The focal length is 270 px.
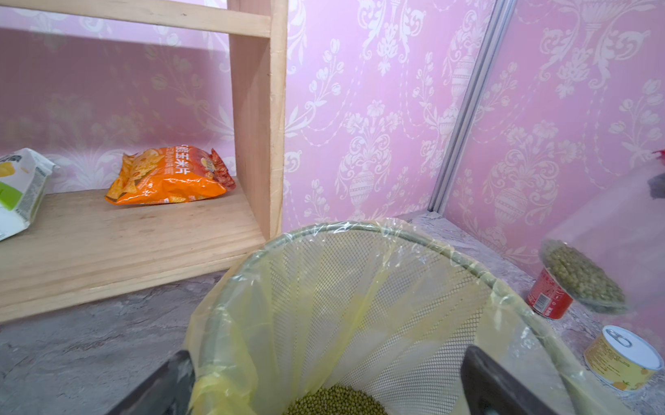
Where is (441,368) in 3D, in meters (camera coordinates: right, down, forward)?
(0.111, 0.154, 0.282)

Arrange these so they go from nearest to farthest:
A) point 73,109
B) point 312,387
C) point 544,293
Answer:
point 312,387 → point 73,109 → point 544,293

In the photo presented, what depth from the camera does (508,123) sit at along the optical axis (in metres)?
0.731

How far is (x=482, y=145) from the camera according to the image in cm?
79.9

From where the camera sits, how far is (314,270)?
11.07 inches

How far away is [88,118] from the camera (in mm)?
401

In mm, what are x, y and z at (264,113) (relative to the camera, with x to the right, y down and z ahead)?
(-67, -85, 265)

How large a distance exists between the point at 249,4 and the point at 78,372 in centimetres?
50.5

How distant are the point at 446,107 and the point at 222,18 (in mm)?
712

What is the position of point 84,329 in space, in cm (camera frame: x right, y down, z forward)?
(-39.9, 18.4, 43.7)

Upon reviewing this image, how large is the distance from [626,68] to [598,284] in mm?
578

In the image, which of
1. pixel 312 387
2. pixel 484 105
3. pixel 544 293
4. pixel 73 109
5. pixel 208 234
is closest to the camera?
pixel 208 234

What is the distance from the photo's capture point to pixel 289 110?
0.548m

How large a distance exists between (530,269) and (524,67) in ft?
1.590

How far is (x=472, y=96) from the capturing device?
0.775 m

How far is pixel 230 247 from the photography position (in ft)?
1.026

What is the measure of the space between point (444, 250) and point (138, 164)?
390 millimetres

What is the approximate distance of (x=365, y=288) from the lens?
0.300 metres

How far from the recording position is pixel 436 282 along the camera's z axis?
26.8 centimetres

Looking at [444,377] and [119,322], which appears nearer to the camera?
[444,377]

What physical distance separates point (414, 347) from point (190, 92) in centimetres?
48.3

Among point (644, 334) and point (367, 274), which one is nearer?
point (367, 274)

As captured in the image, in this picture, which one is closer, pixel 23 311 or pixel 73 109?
pixel 23 311
